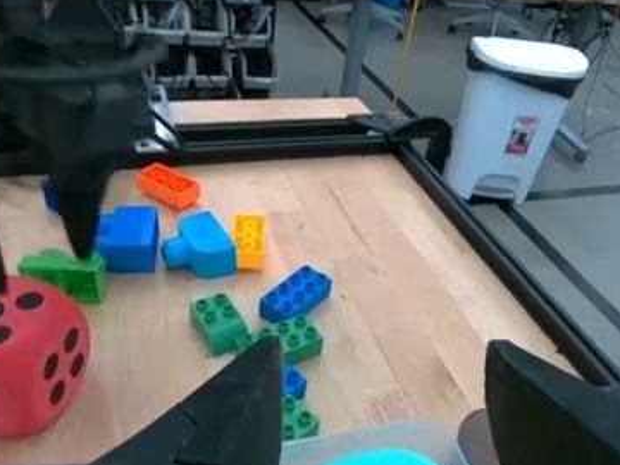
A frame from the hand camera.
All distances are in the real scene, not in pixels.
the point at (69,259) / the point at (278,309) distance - 0.18 m
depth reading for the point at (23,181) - 0.61 m
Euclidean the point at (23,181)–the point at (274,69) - 1.84 m
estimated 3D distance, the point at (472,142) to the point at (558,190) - 0.61 m
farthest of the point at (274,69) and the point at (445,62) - The point at (445,62)
